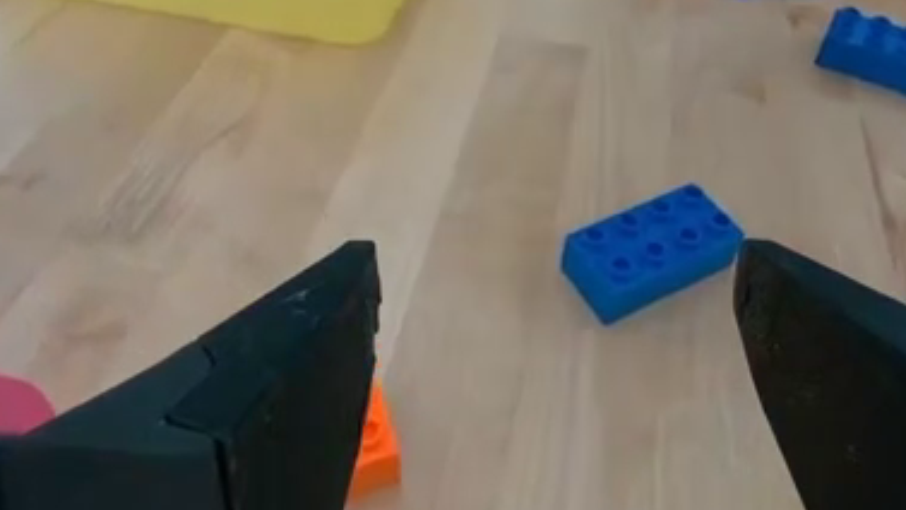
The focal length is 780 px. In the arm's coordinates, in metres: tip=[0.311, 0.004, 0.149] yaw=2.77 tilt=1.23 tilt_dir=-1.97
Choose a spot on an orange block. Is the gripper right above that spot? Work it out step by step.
Orange block: pixel (378, 463)
Spot straight below the gripper: below the image
Gap right in the image ≈ -0.033 m
Gap up in the image ≈ 0.048 m
Image right, in the arm's axes = (cos(yaw), sin(yaw)) = (cos(2.77), sin(2.77)) = (-0.932, 0.363)
Image up, in the arm's axes = (-sin(yaw), cos(yaw)) = (-0.363, -0.932)
Move = gap right × image right + gap up × image up = -0.033 × (-0.932, 0.363) + 0.048 × (-0.363, -0.932) = (0.013, -0.057) m
Goal = tip + move = (0.311, 0.004) + (0.013, -0.057) = (0.324, -0.053) m
Length of the move = √(0.013² + (-0.057)²) = 0.058 m
Lined up (within 0.02 m)? 0.058 ≥ 0.02, so no
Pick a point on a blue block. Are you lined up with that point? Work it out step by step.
Blue block: pixel (657, 246)
Spot straight below the gripper: below the image
Gap right in the image ≈ 0.063 m
Gap up in the image ≈ 0.132 m
Image right, in the arm's axes = (cos(yaw), sin(yaw)) = (cos(2.77), sin(2.77)) = (-0.932, 0.363)
Image up, in the arm's axes = (-sin(yaw), cos(yaw)) = (-0.363, -0.932)
Move = gap right × image right + gap up × image up = 0.063 × (-0.932, 0.363) + 0.132 × (-0.363, -0.932) = (-0.107, -0.100) m
Goal = tip + move = (0.311, 0.004) + (-0.107, -0.100) = (0.204, -0.096) m
Length of the move = √((-0.107)² + (-0.100)²) = 0.146 m
Lined up (within 0.02 m)? 0.146 ≥ 0.02, so no
